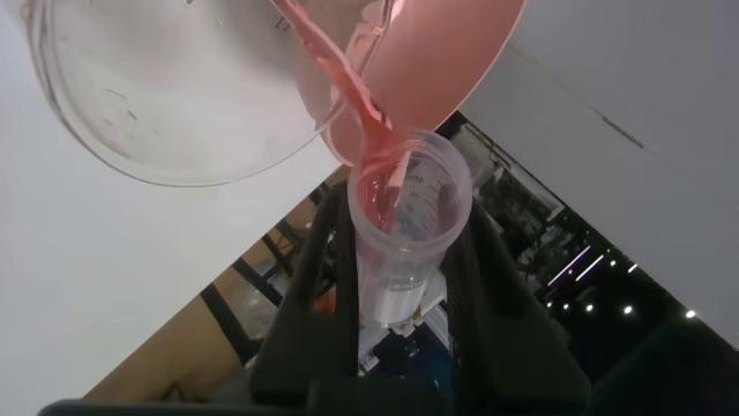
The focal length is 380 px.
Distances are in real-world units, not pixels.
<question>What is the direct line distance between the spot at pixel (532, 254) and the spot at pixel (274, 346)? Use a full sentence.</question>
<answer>A straight line from the spot at pixel (532, 254) to the spot at pixel (274, 346) would be 268.3 centimeters long.</answer>
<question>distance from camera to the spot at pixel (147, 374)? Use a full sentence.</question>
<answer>The distance between the camera and the spot at pixel (147, 374) comes out to 156.0 centimeters.</answer>
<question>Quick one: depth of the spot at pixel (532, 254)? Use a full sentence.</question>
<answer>Measured from the camera, the spot at pixel (532, 254) is 249.4 centimeters away.</answer>
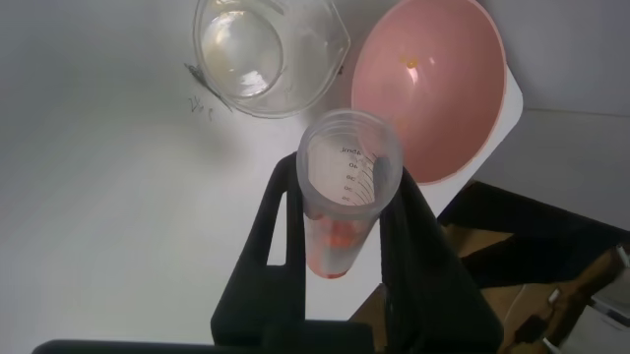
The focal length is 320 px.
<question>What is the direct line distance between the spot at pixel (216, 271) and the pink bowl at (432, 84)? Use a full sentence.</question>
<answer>A straight line from the spot at pixel (216, 271) to the pink bowl at (432, 84) would be 27.8 centimeters long.</answer>
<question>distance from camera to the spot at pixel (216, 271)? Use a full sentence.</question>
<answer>The distance between the camera and the spot at pixel (216, 271) comes out to 30.7 centimeters.</answer>
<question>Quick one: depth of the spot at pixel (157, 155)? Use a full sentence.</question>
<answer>Measured from the camera, the spot at pixel (157, 155) is 25.9 centimeters away.</answer>
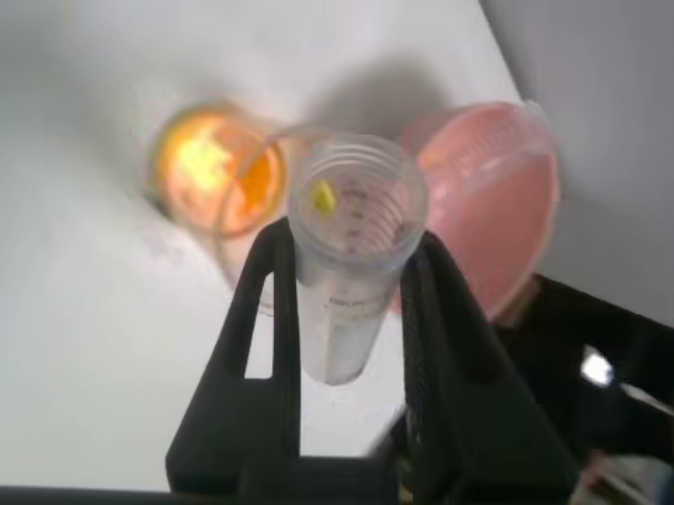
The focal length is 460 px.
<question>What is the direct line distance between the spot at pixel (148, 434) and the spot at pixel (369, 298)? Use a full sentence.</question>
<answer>A straight line from the spot at pixel (148, 434) to the spot at pixel (369, 298) would be 24.7 centimeters long.</answer>
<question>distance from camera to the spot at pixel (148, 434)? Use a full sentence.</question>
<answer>The distance between the camera and the spot at pixel (148, 434) comes out to 29.3 centimeters.</answer>
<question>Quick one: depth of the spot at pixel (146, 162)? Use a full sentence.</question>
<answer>Measured from the camera, the spot at pixel (146, 162) is 23.5 centimeters away.</answer>
